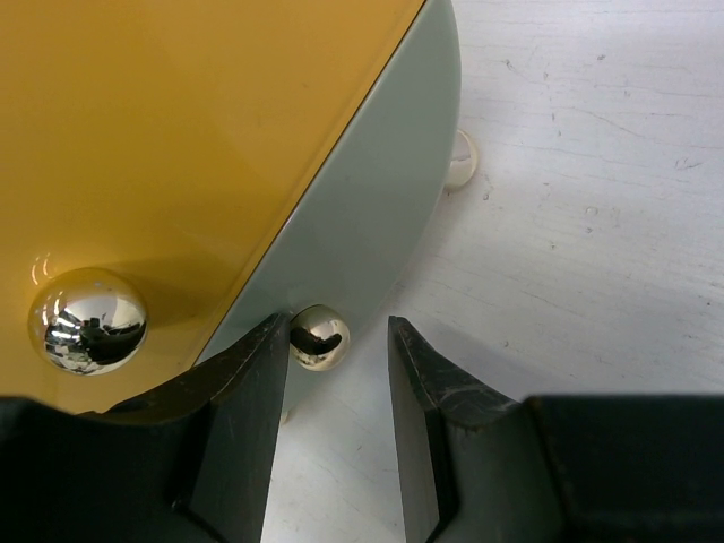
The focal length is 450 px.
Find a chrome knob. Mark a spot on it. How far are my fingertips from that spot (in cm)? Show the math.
Where the fingertips would meet: pixel (337, 326), depth ~ 14.9 cm
Chrome knob: pixel (86, 322), depth ~ 9.0 cm
Ahead = object depth - fingertip depth = 9.0 - 14.9 = -5.9 cm
Right of the fingertips ~ -4.9 cm
Down from the fingertips ~ -0.7 cm
Total distance = sqrt(ahead**2 + right**2 + down**2) = sqrt((-5.9)**2 + (-4.9)**2 + (-0.7)**2) = 7.7 cm
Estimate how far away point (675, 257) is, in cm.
14.8
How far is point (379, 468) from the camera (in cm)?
20.0
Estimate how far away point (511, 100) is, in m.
0.19
